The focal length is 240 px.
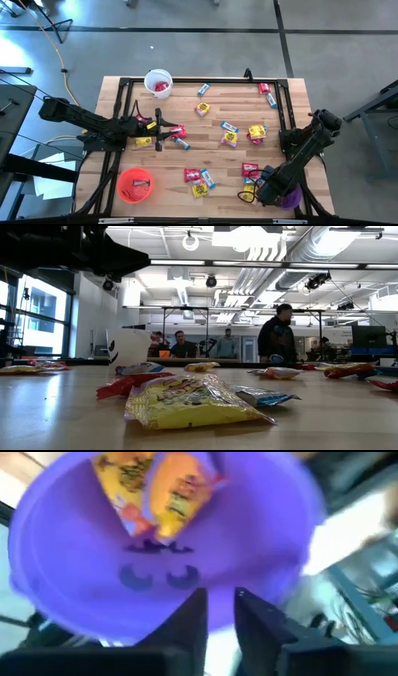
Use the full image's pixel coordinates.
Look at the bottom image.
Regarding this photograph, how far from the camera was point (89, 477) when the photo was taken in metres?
0.140

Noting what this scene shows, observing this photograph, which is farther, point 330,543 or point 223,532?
point 330,543

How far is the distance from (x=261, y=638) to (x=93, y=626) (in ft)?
0.366

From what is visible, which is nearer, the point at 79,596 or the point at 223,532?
the point at 79,596

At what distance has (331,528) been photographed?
29.1 centimetres

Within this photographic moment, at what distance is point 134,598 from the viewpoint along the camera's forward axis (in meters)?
0.163

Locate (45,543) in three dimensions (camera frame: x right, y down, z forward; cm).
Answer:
(-7.5, -1.0, 11.7)

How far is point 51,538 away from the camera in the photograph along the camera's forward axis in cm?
12.1

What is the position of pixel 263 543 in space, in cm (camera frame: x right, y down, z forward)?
(4.1, -1.3, 15.0)

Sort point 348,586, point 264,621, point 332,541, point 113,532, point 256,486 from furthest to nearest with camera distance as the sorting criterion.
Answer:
point 348,586, point 332,541, point 113,532, point 256,486, point 264,621

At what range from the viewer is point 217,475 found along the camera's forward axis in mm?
156

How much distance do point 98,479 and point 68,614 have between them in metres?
0.082

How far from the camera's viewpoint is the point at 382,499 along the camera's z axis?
0.270 meters

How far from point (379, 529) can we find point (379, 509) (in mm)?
38

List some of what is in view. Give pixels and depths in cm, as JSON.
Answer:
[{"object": "cup", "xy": [71, 570], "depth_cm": 13.8}]

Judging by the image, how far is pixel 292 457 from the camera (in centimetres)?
21.3

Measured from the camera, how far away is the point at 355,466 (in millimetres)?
205

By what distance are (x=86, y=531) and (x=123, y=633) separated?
6.9 cm
